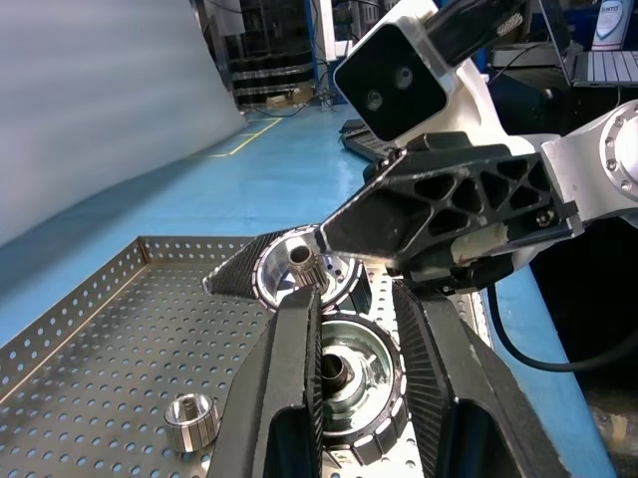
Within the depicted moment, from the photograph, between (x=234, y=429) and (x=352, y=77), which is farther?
(x=352, y=77)

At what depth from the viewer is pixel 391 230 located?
3.98 inches

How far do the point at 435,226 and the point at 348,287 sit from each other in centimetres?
2.8

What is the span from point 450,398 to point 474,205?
0.193ft

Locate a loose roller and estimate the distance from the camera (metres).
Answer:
(190, 419), 0.246 metres

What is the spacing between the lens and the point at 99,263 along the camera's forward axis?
484 mm

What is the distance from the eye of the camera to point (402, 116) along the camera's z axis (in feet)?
0.531

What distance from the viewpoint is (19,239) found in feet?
1.901

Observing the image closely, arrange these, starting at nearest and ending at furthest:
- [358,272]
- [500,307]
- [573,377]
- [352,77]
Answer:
[358,272], [352,77], [573,377], [500,307]

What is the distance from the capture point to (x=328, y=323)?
98 mm

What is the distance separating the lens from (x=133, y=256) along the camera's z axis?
42.9cm

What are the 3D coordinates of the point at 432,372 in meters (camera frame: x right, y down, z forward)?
(0.020, 0.023, 0.069)

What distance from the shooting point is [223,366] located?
30.2 cm

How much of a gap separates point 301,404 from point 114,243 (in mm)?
555

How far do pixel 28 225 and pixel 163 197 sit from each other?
0.683ft

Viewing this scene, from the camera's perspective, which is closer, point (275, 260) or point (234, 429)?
point (234, 429)

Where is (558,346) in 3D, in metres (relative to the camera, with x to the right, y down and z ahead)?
(0.183, 0.080, 0.294)

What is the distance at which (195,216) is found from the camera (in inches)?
23.67
